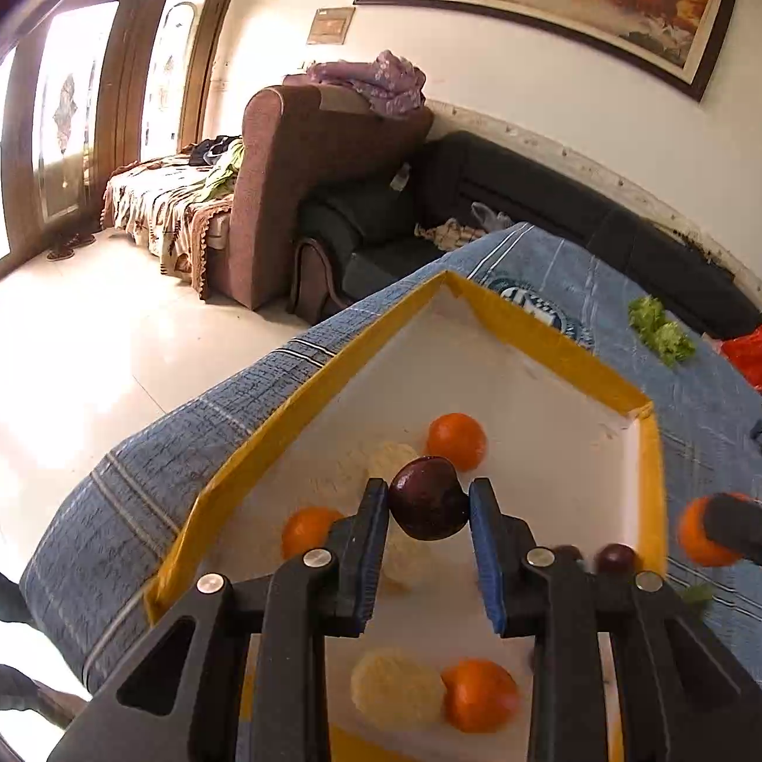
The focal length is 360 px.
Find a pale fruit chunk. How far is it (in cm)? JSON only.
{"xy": [396, 691], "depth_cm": 9.9}
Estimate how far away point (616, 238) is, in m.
1.254
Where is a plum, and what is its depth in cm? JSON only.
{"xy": [429, 503], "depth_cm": 11.1}
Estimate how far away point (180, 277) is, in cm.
136.1
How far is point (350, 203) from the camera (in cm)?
112.4
